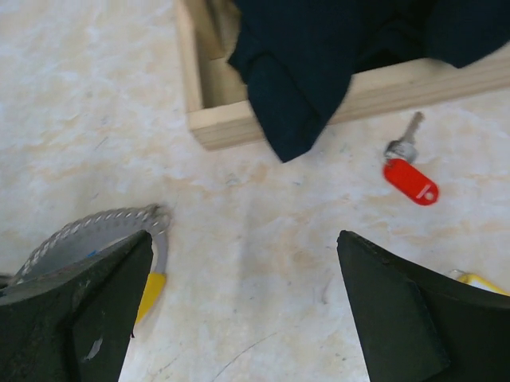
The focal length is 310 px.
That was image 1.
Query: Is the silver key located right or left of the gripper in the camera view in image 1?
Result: right
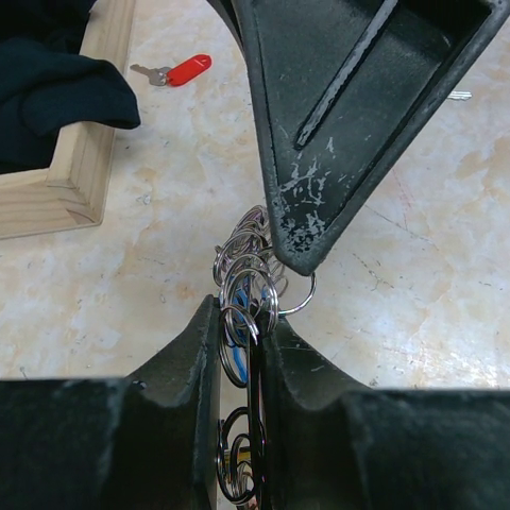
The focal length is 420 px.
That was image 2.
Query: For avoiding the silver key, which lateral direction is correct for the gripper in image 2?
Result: right
